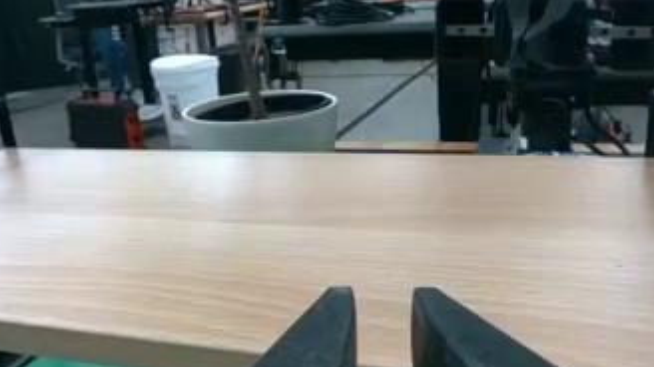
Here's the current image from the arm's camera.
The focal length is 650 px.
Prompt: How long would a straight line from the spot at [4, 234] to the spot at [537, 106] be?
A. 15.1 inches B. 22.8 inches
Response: B

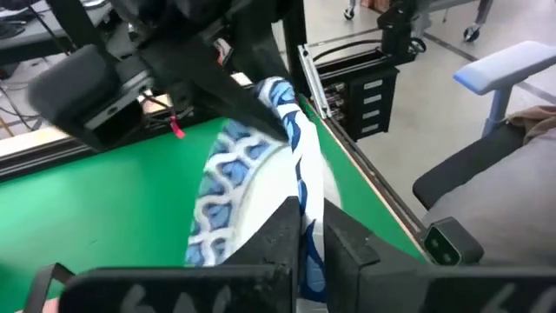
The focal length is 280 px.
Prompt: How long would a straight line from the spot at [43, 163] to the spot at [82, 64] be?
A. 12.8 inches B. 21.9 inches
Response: B

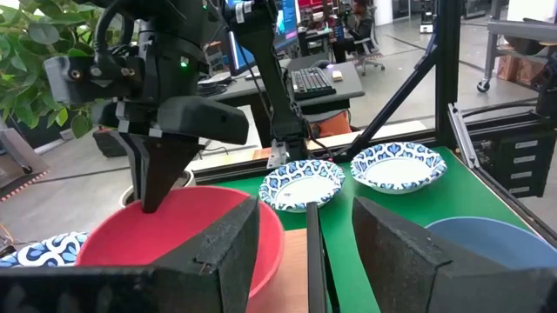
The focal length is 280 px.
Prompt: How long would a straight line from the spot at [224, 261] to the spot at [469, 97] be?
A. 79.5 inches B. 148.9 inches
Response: B

